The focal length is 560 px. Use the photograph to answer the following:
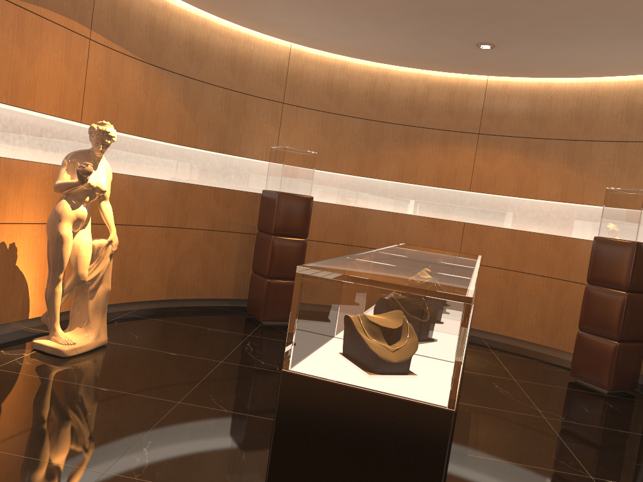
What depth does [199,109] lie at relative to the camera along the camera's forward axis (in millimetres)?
6276

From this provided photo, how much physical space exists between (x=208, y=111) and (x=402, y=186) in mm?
2666

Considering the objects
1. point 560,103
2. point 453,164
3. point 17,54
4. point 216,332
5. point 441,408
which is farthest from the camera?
point 453,164

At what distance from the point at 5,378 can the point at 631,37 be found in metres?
5.77

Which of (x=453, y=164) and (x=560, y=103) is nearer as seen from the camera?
(x=560, y=103)

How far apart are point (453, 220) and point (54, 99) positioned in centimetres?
483

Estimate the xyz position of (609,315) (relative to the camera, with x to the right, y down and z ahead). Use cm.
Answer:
(280, 73, 542)

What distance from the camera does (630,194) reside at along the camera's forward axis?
5395 mm

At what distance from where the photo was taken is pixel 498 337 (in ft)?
23.4

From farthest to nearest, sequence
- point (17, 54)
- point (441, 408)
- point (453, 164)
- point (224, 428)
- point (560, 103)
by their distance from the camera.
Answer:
point (453, 164), point (560, 103), point (17, 54), point (224, 428), point (441, 408)

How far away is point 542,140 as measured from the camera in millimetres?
6830

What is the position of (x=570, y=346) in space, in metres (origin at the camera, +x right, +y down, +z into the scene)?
(2.93, 1.25, 6.56)

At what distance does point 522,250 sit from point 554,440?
3.34m

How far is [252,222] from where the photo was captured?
6.93m

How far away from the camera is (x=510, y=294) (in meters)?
7.01

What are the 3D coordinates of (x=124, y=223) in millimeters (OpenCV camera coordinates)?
(-2025, -178, 5728)

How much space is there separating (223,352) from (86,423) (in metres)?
1.83

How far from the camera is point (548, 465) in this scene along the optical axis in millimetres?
3533

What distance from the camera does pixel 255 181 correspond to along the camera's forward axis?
688 centimetres

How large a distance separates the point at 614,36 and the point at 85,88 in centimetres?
480

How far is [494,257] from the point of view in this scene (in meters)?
7.10

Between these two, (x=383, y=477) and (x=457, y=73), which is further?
(x=457, y=73)

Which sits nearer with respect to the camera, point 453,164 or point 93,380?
point 93,380
